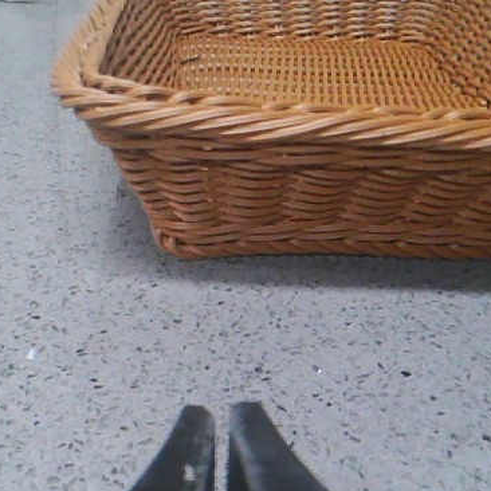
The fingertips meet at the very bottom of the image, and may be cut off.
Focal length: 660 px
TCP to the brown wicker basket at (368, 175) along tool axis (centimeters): 9.9
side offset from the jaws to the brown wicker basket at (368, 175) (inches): right 1.8
